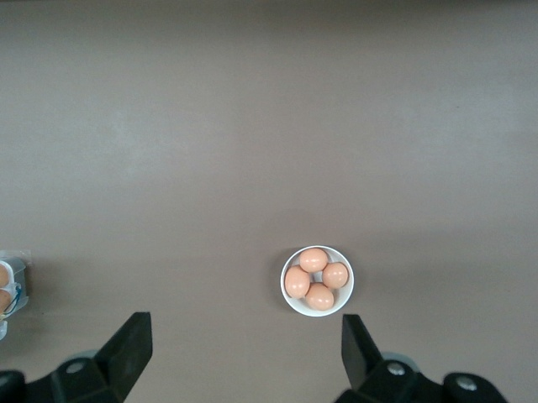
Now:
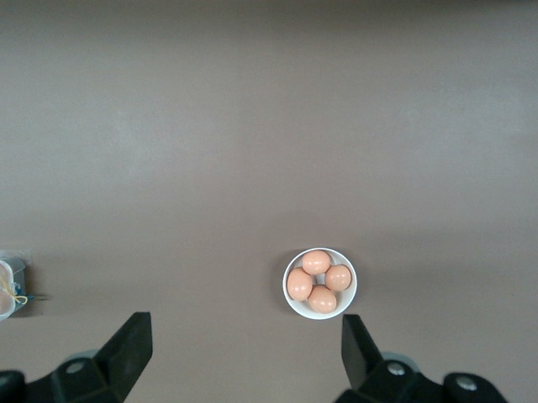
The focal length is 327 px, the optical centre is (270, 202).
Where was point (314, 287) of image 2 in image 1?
[312, 285]
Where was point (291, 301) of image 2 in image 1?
[289, 299]
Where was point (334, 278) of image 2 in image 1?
[331, 275]
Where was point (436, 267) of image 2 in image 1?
[433, 264]
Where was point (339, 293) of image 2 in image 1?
[336, 290]
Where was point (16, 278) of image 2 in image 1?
[16, 278]
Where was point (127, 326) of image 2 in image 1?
on the gripper
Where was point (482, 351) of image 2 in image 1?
[479, 347]
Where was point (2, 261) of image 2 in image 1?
[3, 261]
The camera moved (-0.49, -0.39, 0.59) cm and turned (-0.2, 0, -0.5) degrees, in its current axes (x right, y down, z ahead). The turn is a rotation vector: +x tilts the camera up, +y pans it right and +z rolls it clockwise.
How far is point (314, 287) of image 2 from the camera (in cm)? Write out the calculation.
Match in image 1: (312, 285)
Lens distortion: small
Corrected for the turn = (312, 285) rotated by (0.2, 0, 0.5) degrees = (311, 284)
Disparity in x = 311 - 314 = -3 px, too small to triangulate
Depth ≈ 54.1 cm
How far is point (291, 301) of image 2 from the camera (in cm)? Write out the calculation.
Match in image 1: (289, 299)
Lens distortion: small
Corrected for the turn = (289, 299) rotated by (0.2, 0, 0.5) degrees = (288, 298)
Disparity in x = 288 - 291 = -3 px, too small to triangulate
Depth ≈ 53.3 cm
